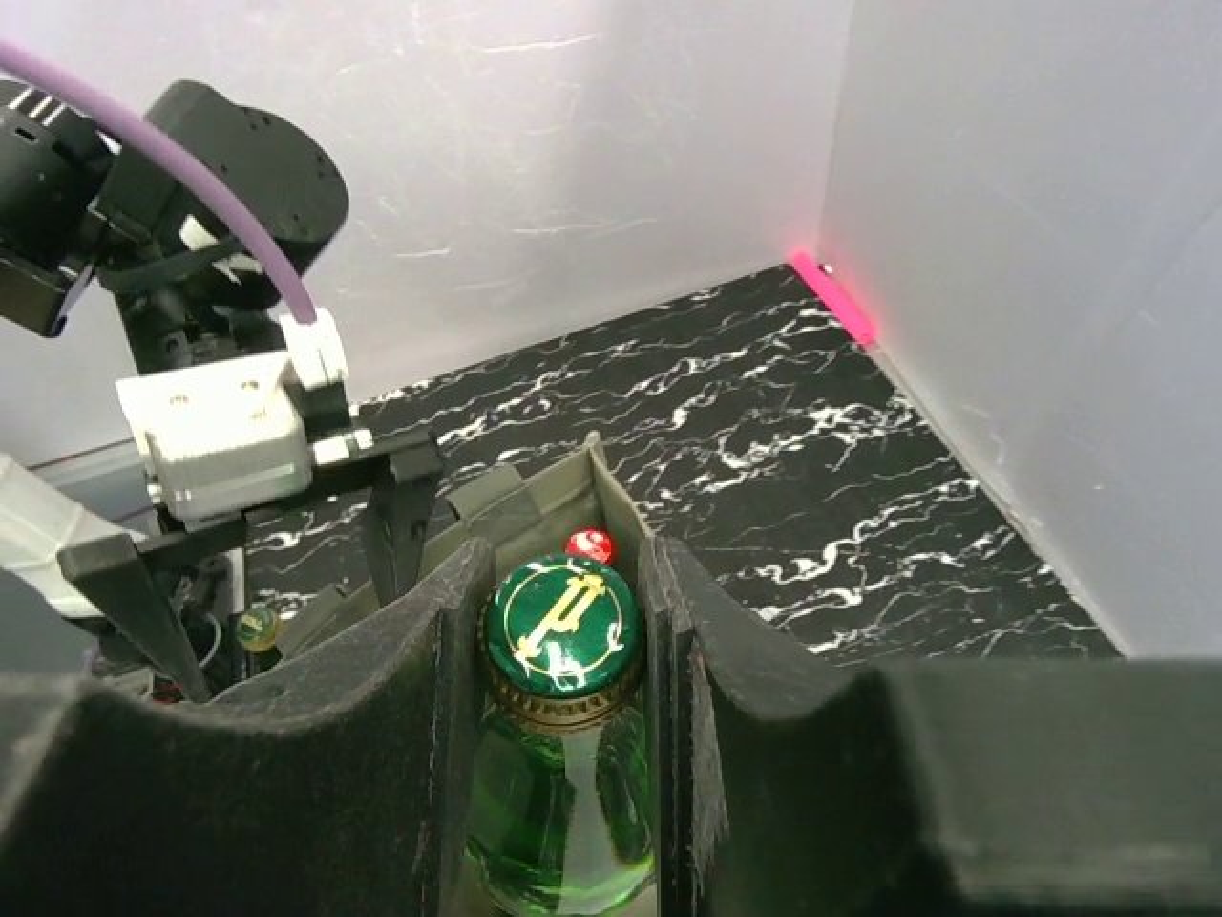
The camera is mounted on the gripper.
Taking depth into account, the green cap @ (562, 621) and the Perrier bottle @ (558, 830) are 4 cm apart.
